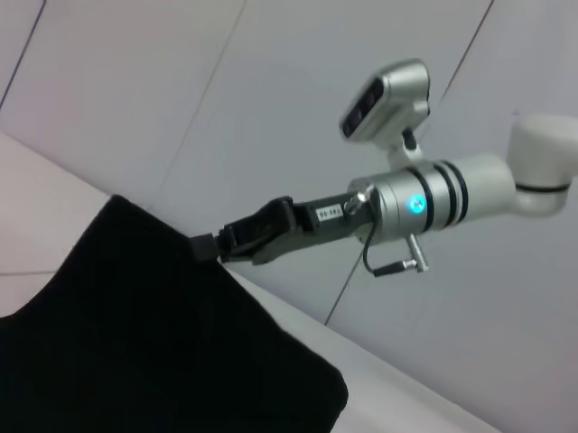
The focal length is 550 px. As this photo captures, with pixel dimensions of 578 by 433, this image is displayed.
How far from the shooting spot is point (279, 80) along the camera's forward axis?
912 millimetres

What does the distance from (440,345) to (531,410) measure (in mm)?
150

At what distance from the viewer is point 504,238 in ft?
2.64

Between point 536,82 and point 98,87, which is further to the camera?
point 98,87

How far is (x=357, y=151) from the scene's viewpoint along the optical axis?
0.87m

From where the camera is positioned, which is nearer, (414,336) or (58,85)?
(414,336)

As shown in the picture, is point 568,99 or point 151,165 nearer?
point 568,99

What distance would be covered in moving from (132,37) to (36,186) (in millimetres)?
336

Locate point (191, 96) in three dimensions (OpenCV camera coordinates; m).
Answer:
(-0.159, -0.214, 0.961)

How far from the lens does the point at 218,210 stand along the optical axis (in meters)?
0.95

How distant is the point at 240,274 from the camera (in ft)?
3.05

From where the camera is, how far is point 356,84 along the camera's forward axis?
34.40 inches

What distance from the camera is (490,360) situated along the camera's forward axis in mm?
807

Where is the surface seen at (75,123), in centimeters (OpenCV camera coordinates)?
(-38.3, -17.9, 102.6)

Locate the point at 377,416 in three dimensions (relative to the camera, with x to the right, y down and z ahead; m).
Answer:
(0.102, 0.214, 0.601)

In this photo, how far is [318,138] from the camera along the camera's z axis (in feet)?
2.93

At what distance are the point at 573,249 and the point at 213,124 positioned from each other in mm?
592

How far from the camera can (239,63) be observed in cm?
93.3

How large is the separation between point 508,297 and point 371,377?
244mm

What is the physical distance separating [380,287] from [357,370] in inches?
6.76

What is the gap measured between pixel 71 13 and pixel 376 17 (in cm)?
55.9
